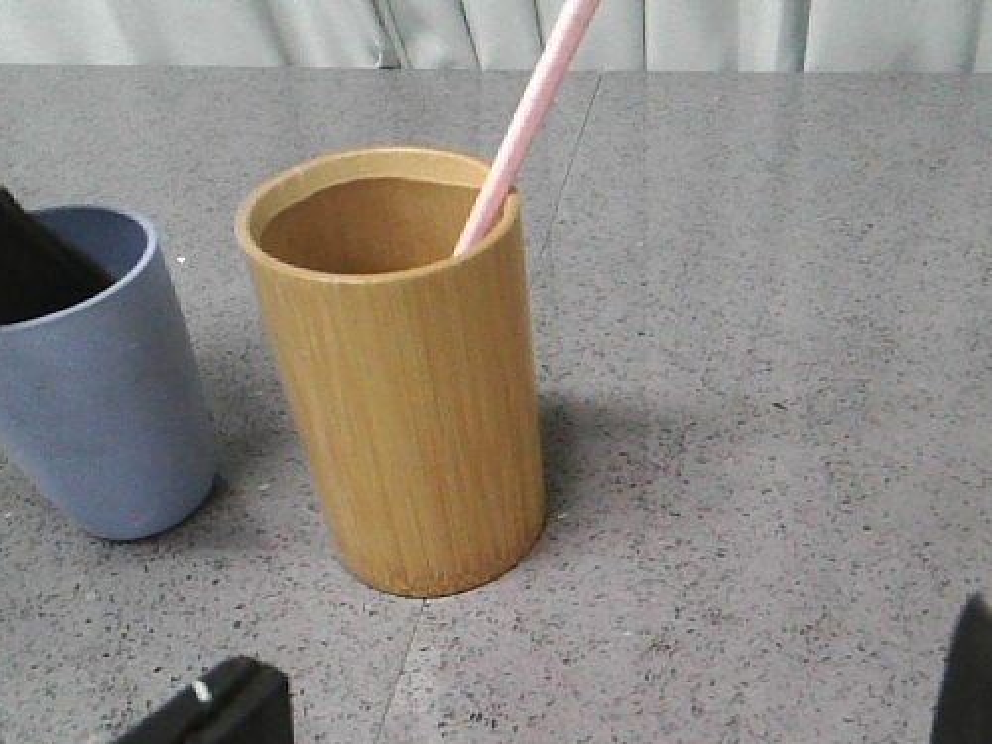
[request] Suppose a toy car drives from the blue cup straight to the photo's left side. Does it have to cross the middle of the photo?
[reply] no
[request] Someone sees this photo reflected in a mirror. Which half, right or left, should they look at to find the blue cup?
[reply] right
